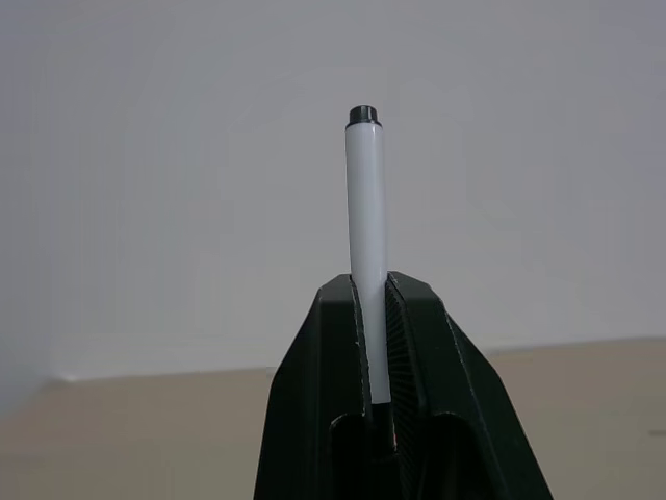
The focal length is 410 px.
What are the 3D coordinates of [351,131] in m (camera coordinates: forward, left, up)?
(0.098, -0.004, 0.029)

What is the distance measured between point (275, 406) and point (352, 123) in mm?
67

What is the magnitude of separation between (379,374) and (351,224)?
35mm

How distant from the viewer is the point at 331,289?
0.085m

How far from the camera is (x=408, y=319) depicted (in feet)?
0.234

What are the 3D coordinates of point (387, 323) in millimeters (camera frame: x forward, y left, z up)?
(87, -11, -15)

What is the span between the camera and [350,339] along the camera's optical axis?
68mm

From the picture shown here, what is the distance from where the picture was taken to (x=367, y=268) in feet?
0.302

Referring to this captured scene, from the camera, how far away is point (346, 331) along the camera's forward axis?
0.069m

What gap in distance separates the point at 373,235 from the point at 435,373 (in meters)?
0.039

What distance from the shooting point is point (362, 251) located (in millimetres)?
93

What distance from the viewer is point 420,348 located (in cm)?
6.5

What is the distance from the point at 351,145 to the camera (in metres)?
0.097

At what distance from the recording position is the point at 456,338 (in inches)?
2.67

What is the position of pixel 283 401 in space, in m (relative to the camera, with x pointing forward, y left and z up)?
(0.062, 0.008, -0.023)

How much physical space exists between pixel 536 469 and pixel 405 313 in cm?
3.0
